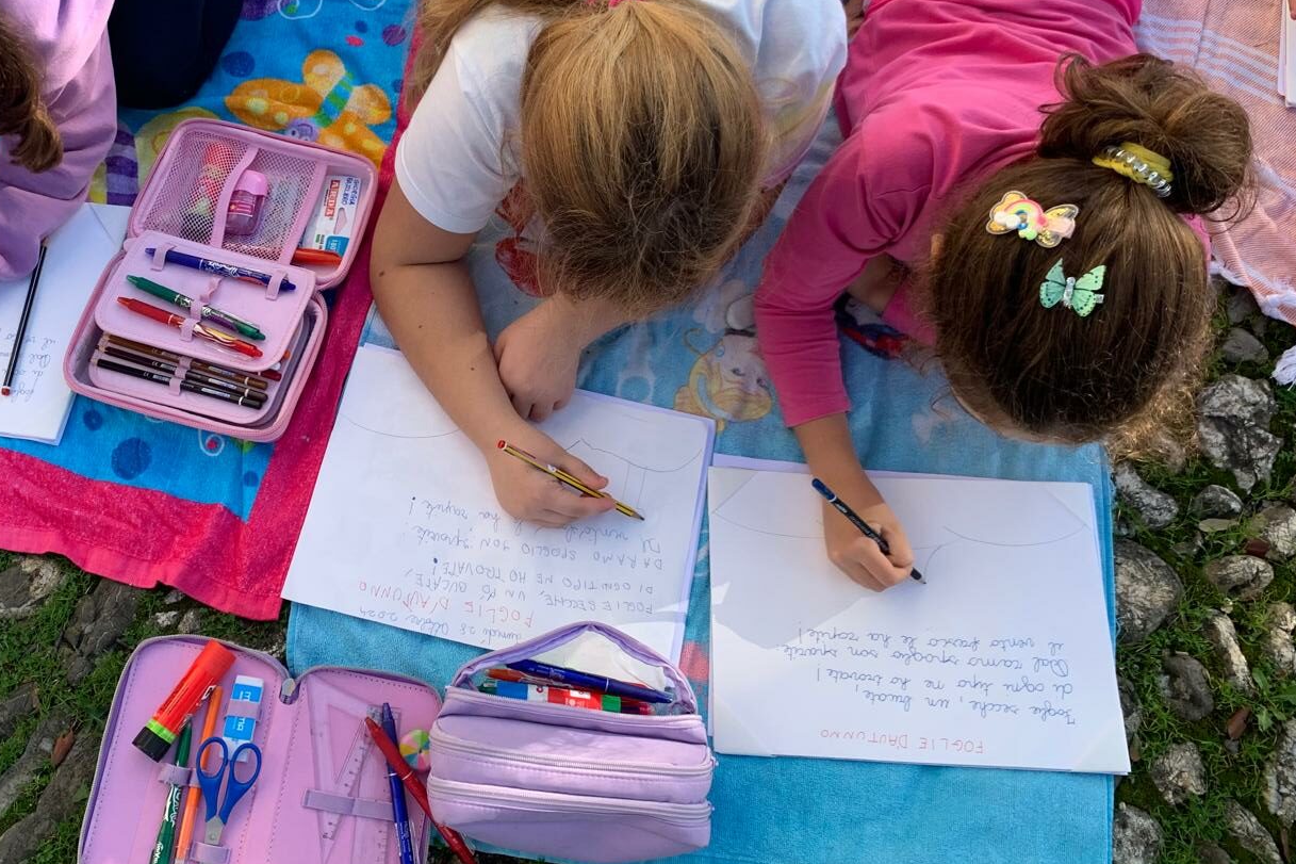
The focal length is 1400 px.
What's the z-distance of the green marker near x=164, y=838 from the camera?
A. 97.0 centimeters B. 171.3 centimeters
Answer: A
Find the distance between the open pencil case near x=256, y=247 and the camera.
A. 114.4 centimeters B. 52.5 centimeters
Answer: A
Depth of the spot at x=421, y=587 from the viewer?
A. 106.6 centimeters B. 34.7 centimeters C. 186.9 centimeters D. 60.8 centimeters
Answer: A
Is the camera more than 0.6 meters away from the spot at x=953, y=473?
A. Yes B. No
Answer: A
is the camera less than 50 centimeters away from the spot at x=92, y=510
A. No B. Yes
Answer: A
